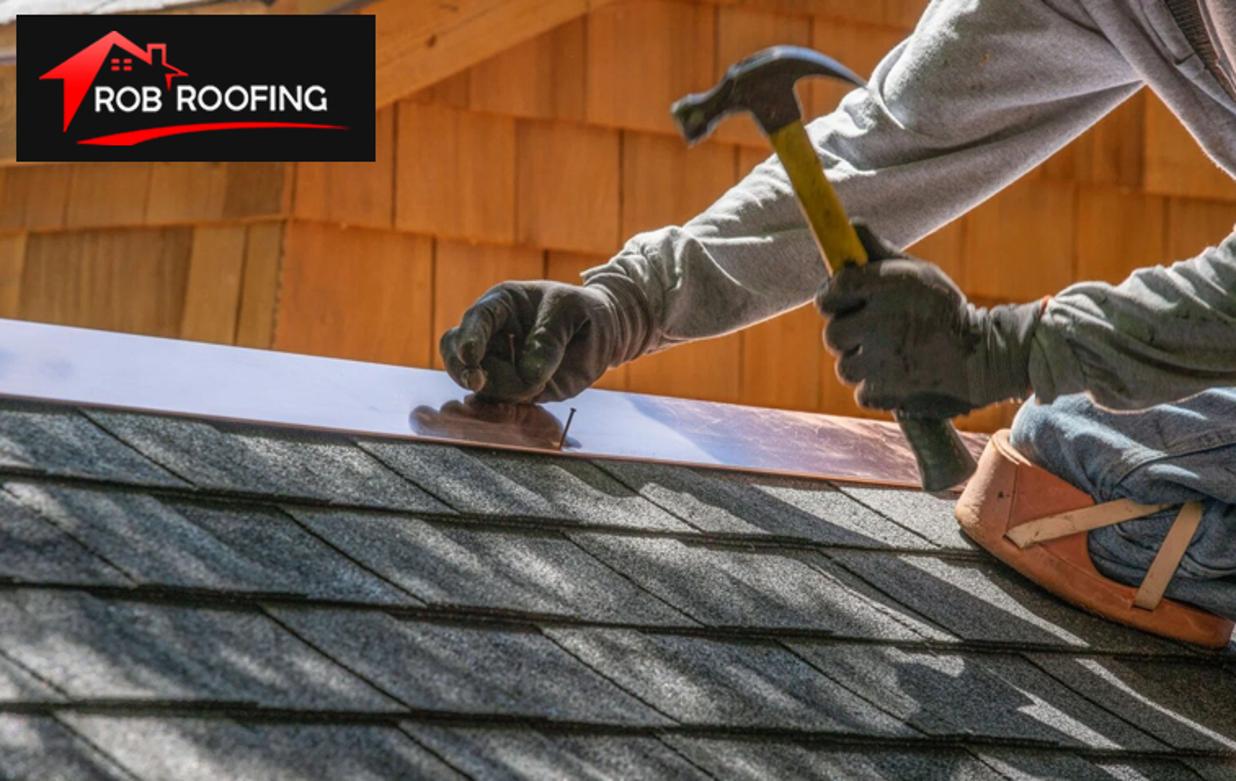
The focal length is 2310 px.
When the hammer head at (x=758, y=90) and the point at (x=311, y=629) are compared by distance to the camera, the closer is the point at (x=311, y=629).
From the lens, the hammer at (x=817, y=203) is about 1.56 meters away.
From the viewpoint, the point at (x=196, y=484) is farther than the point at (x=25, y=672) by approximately 0.23 meters.
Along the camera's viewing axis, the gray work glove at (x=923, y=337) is 1.57 meters out.
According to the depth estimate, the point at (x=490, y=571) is 1.46 meters from the camera.
